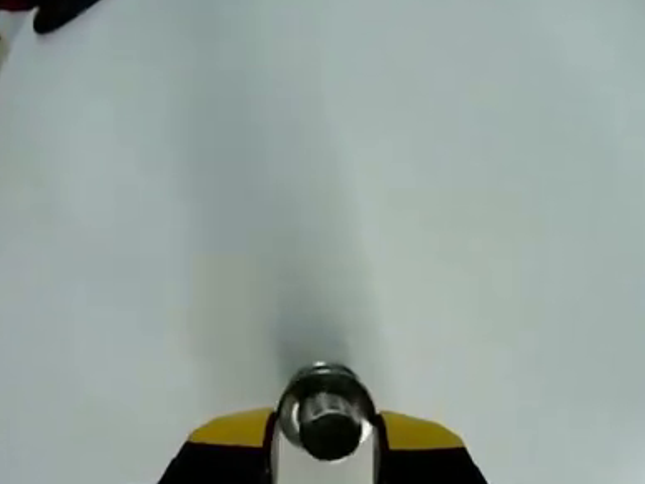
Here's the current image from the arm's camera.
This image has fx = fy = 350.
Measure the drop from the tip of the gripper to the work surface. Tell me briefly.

I'd estimate 33 millimetres.

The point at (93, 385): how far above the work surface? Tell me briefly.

It's 0 millimetres up.

